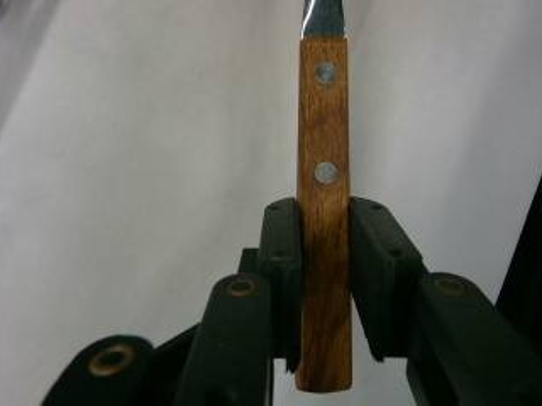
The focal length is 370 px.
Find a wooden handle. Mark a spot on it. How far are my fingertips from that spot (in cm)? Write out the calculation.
Where the fingertips would meet: at (324, 227), depth: about 11.4 cm
Wooden handle: at (324, 376), depth: about 8.6 cm
Forward = object depth - fingertip depth = 8.6 - 11.4 = -2.8 cm
Right of the fingertips: about -0.2 cm
Down from the fingertips: about 3.3 cm
Distance = sqrt(forward^2 + right^2 + down^2) = sqrt((-2.8)^2 + (-0.2)^2 + 3.3^2) = 4.3 cm
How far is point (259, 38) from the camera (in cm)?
15.6
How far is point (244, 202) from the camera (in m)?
0.148
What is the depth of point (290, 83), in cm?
15.3
